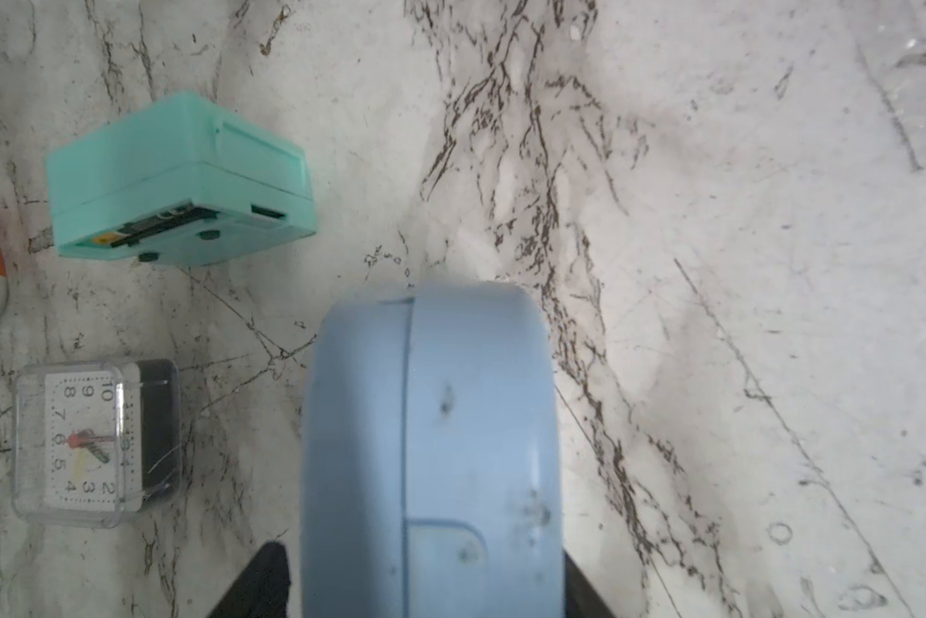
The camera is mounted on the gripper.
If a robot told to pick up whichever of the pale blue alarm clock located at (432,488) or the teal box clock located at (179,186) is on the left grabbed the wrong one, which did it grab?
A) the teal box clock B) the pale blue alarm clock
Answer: B
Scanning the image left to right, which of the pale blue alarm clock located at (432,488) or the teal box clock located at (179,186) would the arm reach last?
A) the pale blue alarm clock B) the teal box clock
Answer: A
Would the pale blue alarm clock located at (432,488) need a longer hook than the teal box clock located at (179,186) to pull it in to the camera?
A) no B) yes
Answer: A
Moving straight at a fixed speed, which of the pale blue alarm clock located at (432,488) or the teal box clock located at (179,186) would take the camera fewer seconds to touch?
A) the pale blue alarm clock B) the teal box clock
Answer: A
